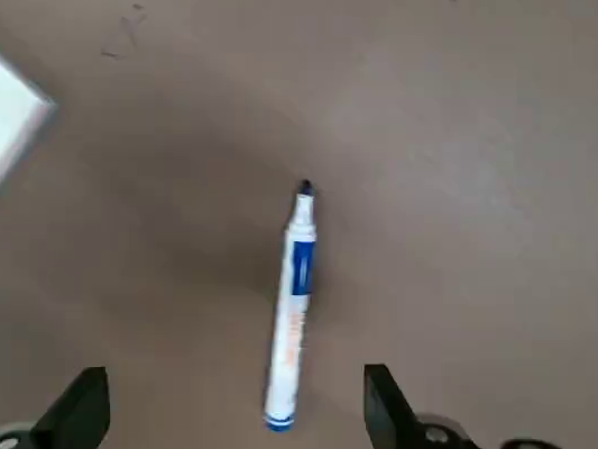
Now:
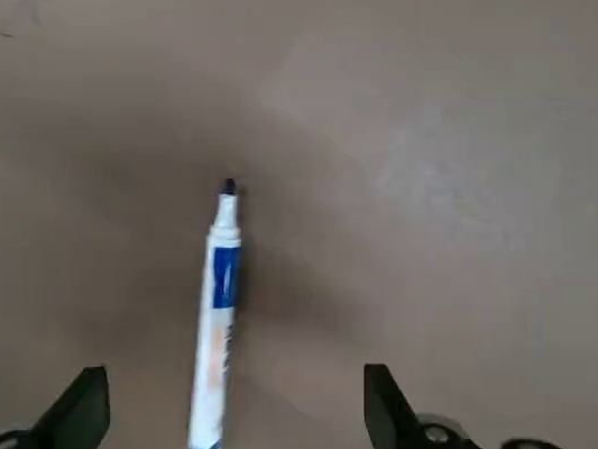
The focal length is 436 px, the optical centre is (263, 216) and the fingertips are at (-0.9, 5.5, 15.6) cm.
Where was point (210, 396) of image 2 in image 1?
[286, 372]
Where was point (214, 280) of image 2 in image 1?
[293, 270]
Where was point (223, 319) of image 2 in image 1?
[299, 305]
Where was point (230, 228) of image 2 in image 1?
[307, 224]
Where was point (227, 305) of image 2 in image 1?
[303, 293]
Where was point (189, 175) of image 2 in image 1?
[268, 177]
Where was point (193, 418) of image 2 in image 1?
[270, 390]
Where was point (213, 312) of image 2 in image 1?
[291, 298]
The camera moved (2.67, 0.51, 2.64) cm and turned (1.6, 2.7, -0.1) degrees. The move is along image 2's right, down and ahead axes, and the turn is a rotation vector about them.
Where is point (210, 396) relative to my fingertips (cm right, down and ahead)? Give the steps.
In image 1: (286, 372)
Lens distortion: small
With the camera's turn undone = (286, 372) rotated by (-1.6, -2.7, 0.1) degrees = (265, 386)
Shift in x = 265 - 210 = 55 px
Pixels from centre = 265 - 263 = 2 px
Depth = (focal length × move right - pixels from centre × move ahead) / shift = (436 × 2.67 - 2 × 2.64) / 55 = (1164.12 - 5.28) / 55 = 1158.84 / 55 = 21.1 cm
Right of the camera = (x - centre x) × depth / focal length = (210 - 263) × 21.1 / 436 = -2.6 cm
Down from the camera = (y - centre y) × depth / focal length = (396 - 216) × 21.1 / 436 = 8.7 cm
Offset = (right, down, depth) - fingertips = (-2.6, 8.7, 21.1) - (-0.9, 5.5, 15.6) = (-1.7, 3.2, 5.5) cm
Between the fingers? no
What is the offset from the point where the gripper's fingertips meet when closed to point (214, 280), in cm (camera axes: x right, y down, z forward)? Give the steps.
In image 1: (293, 270)
Lens distortion: small
With the camera's turn undone = (293, 270) rotated by (-1.6, -2.7, 0.1) degrees = (272, 282)
Shift in x = 272 - 214 = 58 px
Pixels from centre = 272 - 263 = 9 px
Depth = (focal length × move right - pixels from centre × move ahead) / shift = (436 × 2.67 - 9 × 2.64) / 58 = (1164.12 - 23.76) / 58 = 1140.36 / 58 = 19.7 cm
Right of the camera = (x - centre x) × depth / focal length = (214 - 263) × 19.7 / 436 = -2.2 cm
Down from the camera = (y - centre y) × depth / focal length = (280 - 216) × 19.7 / 436 = 2.9 cm
Offset = (right, down, depth) - fingertips = (-2.2, 2.9, 19.7) - (-0.9, 5.5, 15.6) = (-1.3, -2.6, 4.1) cm
Between the fingers? no
